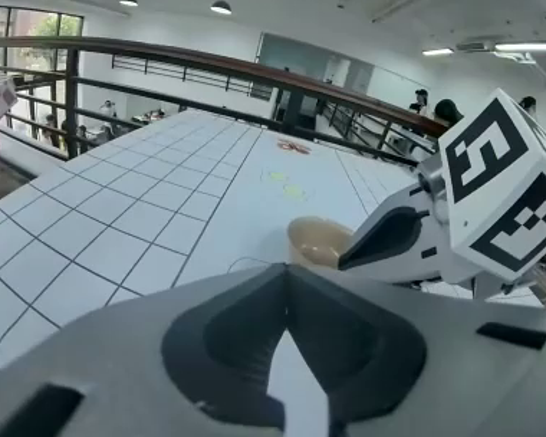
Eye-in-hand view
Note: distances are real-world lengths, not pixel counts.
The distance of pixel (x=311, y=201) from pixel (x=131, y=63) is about 324in.
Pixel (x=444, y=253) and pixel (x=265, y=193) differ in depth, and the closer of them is pixel (x=444, y=253).
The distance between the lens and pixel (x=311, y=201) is 17in.
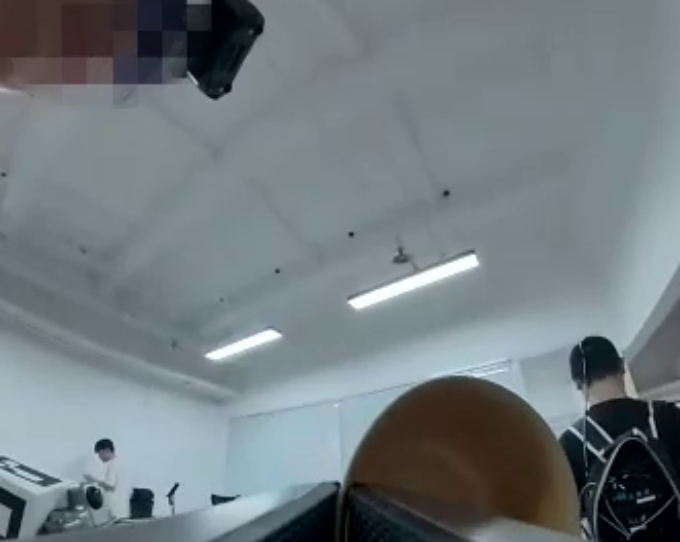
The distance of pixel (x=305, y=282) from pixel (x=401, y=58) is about 101in.
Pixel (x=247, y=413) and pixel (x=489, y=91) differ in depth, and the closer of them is pixel (x=489, y=91).
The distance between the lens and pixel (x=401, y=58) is 85in.
